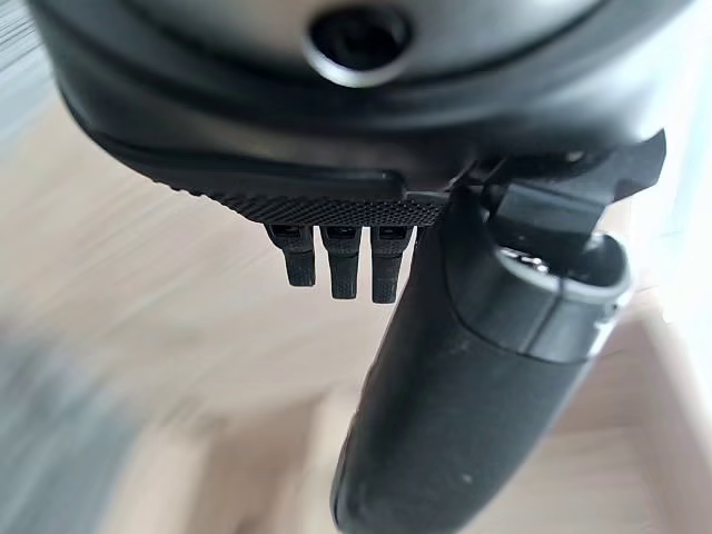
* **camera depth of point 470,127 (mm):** 52
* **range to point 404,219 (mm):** 88
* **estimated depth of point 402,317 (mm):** 70
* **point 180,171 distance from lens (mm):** 63
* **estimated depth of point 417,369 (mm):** 67
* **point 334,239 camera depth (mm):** 138
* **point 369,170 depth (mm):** 60
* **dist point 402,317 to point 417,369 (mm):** 11
